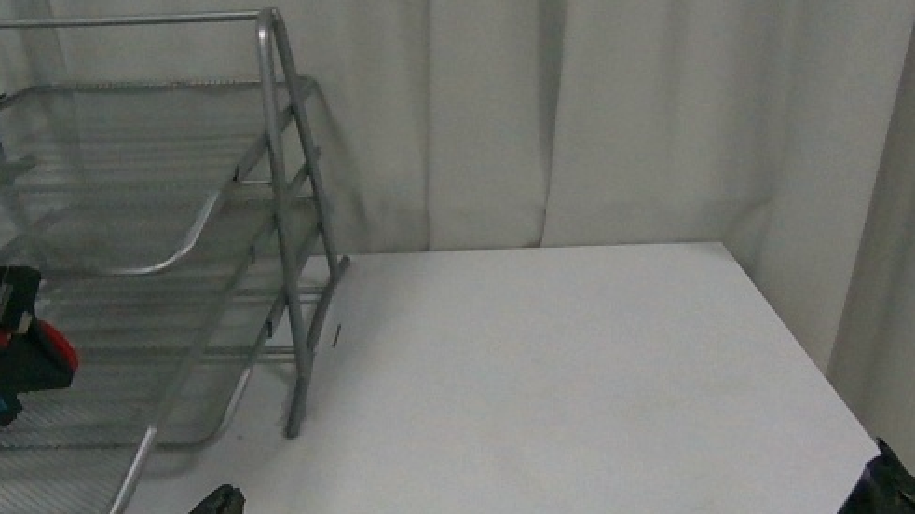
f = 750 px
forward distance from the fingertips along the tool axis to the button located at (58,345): 8.9 inches
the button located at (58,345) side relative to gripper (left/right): left
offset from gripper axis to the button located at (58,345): left by 7.9 inches / down by 4.6 inches
